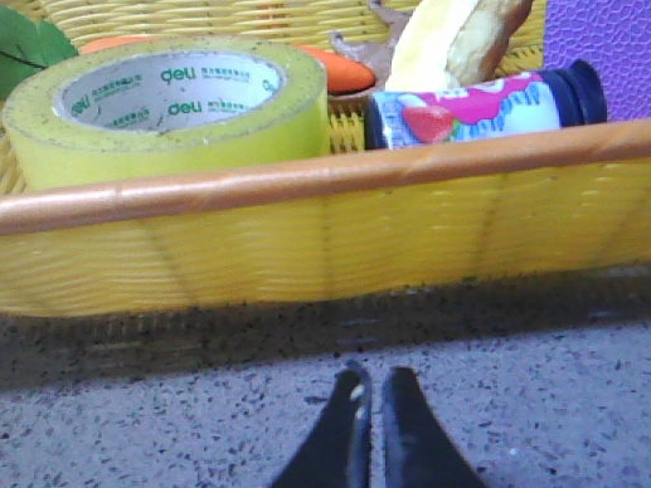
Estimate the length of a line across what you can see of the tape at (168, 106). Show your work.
Real size ≈ 10.4 cm
Opposite edges: (4, 125), (325, 88)
Size in the image = √((325 − 4)² + (125 − 88)²) = 323 px
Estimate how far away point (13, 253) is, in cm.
15.6
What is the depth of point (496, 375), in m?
0.182
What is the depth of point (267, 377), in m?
0.185
